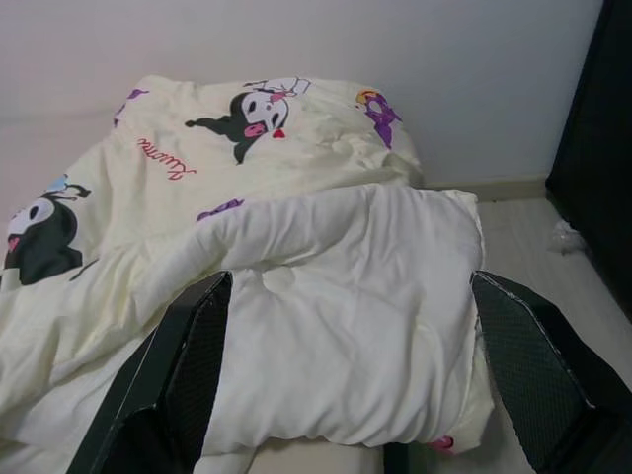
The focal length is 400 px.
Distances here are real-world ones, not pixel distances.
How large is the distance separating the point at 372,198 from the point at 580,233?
0.73 m

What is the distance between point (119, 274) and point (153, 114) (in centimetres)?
51.4

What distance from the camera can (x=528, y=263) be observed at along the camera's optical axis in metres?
1.02

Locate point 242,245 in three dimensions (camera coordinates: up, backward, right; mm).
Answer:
(-13, -458, -81)

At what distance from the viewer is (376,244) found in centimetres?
48.6

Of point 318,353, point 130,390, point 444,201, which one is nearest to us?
point 130,390

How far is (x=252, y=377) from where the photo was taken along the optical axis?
0.36 m

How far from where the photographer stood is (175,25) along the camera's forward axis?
2.964ft

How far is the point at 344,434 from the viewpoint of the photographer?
1.184 ft

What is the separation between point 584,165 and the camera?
921mm

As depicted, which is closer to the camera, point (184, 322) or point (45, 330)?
point (184, 322)

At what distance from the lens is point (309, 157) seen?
0.64 m

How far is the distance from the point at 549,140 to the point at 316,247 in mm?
865

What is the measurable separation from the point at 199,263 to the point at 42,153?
71.5 centimetres

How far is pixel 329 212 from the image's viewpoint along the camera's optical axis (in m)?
0.50

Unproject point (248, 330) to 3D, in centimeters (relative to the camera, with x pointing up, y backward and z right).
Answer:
(-9.4, -39.1, -6.3)

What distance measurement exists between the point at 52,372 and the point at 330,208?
0.34 meters

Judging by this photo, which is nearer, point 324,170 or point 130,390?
point 130,390

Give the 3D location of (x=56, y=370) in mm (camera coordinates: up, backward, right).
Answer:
(-131, -385, -244)

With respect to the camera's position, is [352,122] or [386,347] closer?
[386,347]

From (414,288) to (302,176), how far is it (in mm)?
234

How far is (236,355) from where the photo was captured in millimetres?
376

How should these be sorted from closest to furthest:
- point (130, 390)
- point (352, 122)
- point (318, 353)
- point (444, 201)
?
point (130, 390) < point (318, 353) < point (444, 201) < point (352, 122)
